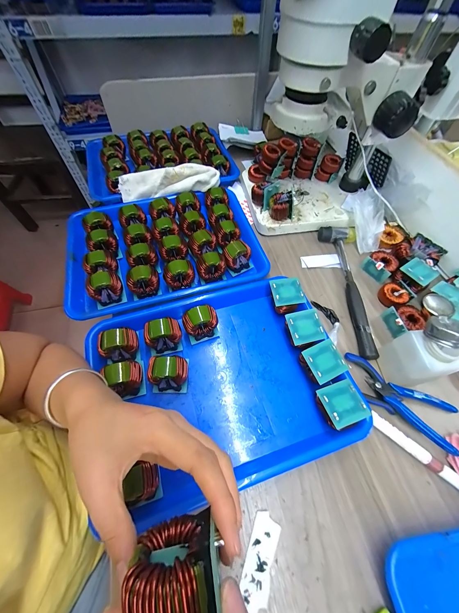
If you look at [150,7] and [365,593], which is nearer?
[365,593]

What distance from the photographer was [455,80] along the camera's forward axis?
1.377 ft

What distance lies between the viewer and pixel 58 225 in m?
1.57

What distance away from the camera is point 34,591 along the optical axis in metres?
0.21

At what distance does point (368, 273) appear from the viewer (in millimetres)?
434

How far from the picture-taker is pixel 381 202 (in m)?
0.46

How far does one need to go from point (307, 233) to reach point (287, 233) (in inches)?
1.74

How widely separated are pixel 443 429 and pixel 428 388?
5.1 centimetres

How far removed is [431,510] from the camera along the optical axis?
0.864 feet

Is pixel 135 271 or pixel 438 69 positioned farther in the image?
pixel 438 69

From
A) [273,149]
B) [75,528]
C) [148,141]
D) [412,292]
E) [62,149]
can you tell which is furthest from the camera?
[62,149]

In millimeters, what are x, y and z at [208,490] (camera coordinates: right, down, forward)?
(-11, 96, 122)

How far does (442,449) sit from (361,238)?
1.158ft

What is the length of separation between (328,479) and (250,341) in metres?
0.19

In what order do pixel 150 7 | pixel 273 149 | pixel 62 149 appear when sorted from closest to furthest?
pixel 273 149
pixel 150 7
pixel 62 149

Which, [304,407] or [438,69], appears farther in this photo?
[438,69]

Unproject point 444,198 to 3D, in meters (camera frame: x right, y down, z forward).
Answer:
(0.401, -0.201, 0.435)

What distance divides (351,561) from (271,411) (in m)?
0.16

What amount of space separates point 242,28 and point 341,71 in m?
0.97

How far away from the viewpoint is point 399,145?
46.5cm

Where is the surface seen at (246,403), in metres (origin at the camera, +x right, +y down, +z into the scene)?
(0.022, 0.130, 0.312)

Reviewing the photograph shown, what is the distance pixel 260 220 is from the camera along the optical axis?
0.46 m

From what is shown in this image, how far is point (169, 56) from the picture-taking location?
1.00 metres
